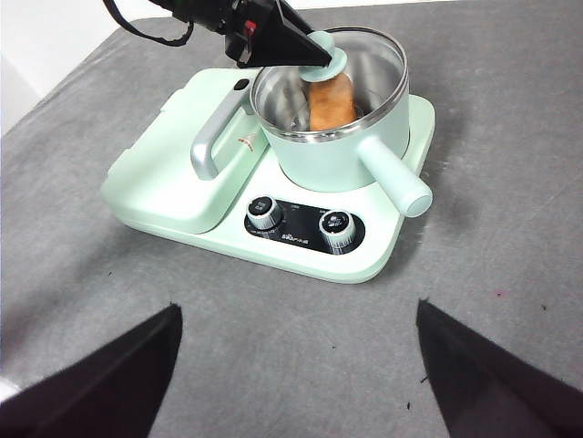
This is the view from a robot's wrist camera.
Centering the claw on the orange-brown potato @ (330, 102) means moving it 3 cm to the right and 3 cm up.
Counting only the direction the gripper points, the orange-brown potato @ (330, 102) is ahead of the jaw tips by 31 cm.
